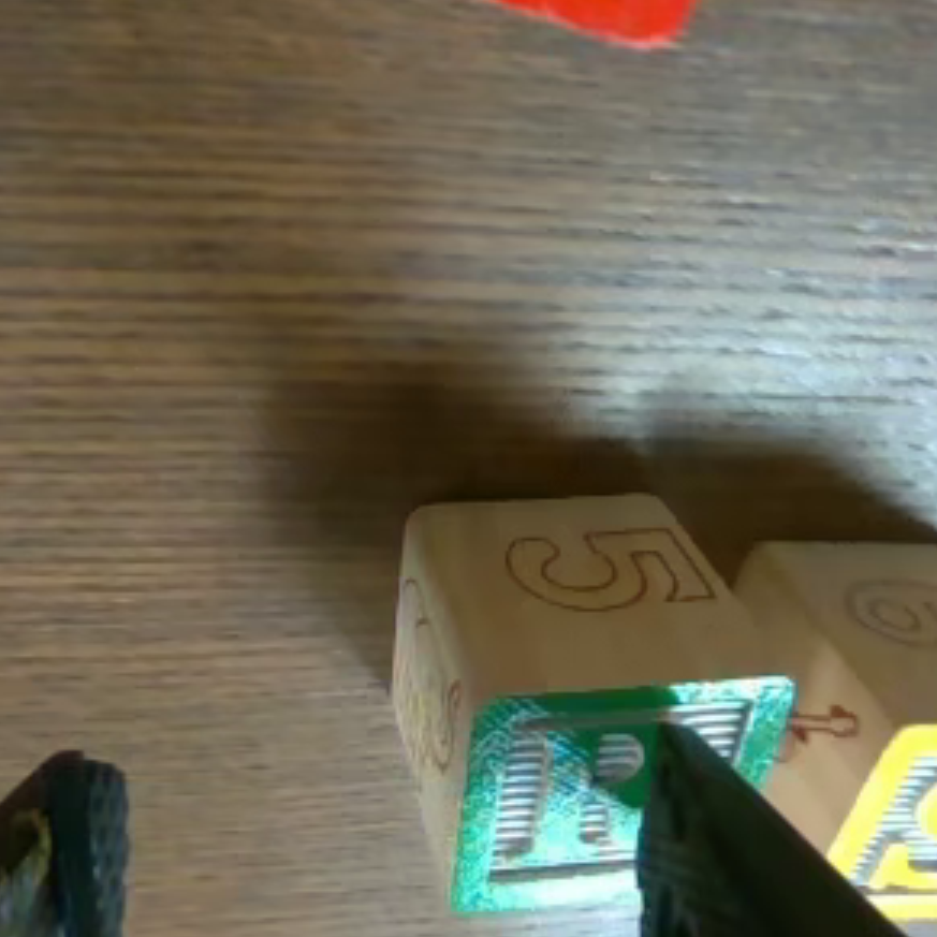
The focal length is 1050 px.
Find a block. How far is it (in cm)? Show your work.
Pixel: (581, 642)
Endpoints: (579, 500), (606, 895)
Apparent span = sqrt((606 - 579)**2 + (895 - 500)**2) = 396 px
Physical span ~ 4.0 cm
Distance from the camera = focal length * physical span / apparent span = 1050 * 4.0 / 396 = 10.6 cm
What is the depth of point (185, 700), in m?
0.126
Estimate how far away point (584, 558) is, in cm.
10.8
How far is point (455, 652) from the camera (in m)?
0.097
